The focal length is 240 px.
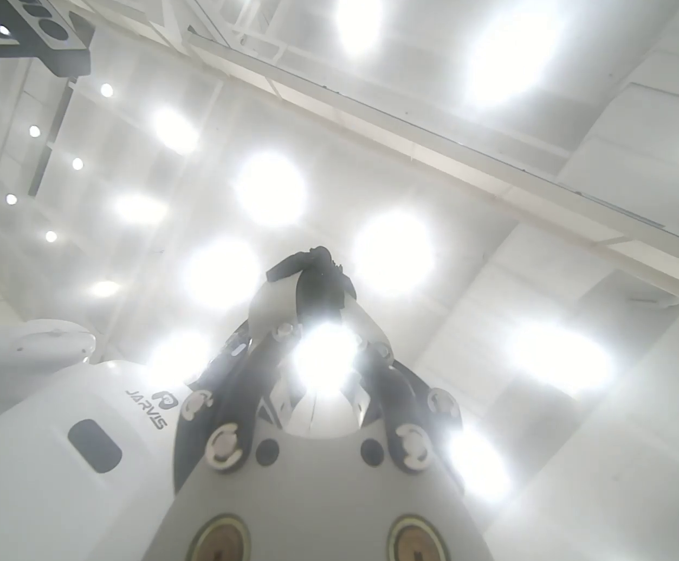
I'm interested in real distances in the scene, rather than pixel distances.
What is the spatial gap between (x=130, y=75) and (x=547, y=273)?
43.679 ft

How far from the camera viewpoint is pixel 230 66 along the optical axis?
597.1cm

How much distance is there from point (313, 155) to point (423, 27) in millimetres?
3663

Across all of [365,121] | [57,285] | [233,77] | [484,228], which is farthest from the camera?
[57,285]

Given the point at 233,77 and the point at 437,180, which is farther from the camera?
the point at 233,77

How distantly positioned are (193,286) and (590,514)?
37.041ft

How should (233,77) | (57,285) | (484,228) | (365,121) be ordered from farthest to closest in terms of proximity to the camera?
1. (57,285)
2. (233,77)
3. (484,228)
4. (365,121)

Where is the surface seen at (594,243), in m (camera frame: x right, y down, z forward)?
(5.350, -0.780, 5.454)

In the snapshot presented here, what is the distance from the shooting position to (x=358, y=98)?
5.971 metres

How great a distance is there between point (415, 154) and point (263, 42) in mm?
5772

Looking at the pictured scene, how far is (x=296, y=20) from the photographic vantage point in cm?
621.3

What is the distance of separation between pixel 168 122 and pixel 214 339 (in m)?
6.916

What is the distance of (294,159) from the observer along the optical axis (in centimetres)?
641.2

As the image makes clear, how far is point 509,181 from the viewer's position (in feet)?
16.114

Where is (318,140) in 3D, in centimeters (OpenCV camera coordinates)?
(-56.8, -364.1, 628.7)

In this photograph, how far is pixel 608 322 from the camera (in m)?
5.549

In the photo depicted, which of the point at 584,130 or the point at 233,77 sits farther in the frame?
the point at 233,77

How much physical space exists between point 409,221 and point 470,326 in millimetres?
2911

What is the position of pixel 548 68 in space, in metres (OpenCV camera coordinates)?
(4.448, -4.539, 5.460)

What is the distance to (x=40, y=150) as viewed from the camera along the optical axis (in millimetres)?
8380

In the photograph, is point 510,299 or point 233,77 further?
point 233,77

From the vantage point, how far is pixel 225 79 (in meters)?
6.763

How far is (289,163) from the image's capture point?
6.432 m
